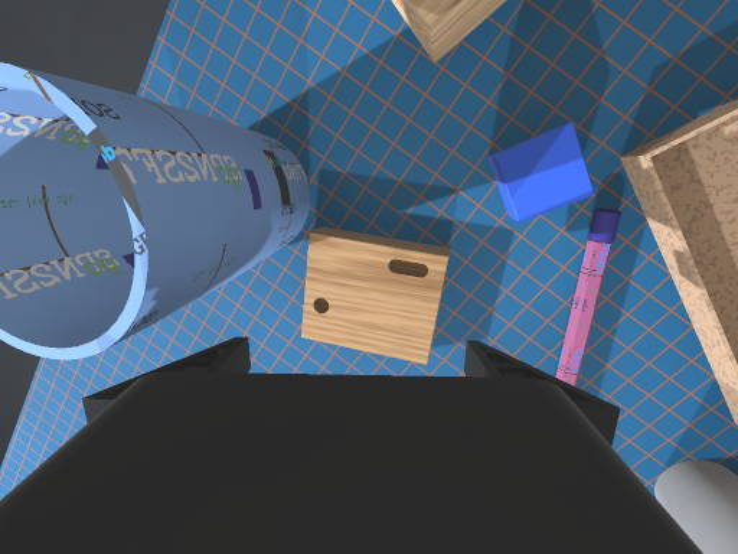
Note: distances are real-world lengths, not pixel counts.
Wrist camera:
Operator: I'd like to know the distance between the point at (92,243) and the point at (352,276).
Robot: 4.3 inches.
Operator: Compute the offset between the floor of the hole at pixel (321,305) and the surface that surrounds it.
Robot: 0.3 inches.
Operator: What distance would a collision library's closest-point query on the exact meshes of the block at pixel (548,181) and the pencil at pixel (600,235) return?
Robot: 0.5 inches.
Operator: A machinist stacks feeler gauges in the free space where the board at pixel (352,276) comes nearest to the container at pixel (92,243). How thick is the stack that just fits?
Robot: 0.3 inches.
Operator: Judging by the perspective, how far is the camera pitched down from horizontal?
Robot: 70°.
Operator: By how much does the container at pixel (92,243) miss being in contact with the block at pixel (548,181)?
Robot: 3.6 inches.
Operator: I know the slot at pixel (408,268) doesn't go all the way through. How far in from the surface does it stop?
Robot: 0.4 inches.
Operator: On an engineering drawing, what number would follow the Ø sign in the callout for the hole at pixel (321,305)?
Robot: 0.3 inches.
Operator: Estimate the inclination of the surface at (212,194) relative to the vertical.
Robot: 1°.
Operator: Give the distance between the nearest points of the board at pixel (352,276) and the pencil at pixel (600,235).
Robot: 2.5 inches.
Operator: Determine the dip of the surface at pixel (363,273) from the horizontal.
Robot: 0°.
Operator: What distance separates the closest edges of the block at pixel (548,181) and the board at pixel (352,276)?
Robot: 1.3 inches.
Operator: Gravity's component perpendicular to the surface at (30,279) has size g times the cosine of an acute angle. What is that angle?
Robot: 89°.
